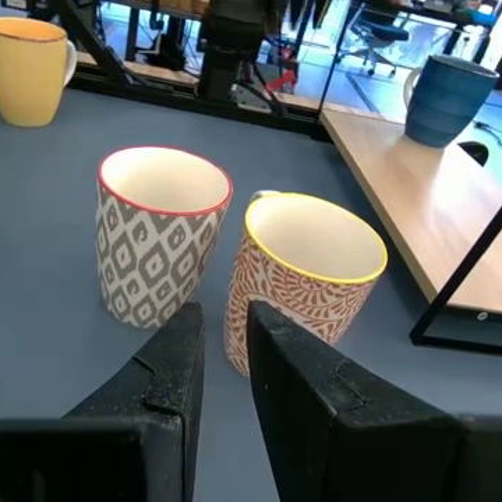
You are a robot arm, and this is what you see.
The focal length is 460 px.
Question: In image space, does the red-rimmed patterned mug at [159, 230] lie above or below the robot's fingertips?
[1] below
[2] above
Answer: [2]

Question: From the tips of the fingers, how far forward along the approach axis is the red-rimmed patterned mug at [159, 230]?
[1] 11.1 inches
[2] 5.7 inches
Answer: [2]

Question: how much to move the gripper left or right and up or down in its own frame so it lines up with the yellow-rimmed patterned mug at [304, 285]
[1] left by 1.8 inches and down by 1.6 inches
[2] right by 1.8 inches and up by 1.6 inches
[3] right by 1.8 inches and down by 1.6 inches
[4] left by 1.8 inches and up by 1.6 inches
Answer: [3]

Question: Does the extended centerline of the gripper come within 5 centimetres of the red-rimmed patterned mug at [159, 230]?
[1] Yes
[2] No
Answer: [1]

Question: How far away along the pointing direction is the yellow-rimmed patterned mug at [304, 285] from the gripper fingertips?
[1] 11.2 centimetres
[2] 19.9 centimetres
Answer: [1]

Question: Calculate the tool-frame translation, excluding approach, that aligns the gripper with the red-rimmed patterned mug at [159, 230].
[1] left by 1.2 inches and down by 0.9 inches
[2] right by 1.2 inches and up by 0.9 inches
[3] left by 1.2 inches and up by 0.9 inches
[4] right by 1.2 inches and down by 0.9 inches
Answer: [1]

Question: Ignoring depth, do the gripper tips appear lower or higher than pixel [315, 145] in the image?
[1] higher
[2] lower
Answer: [2]

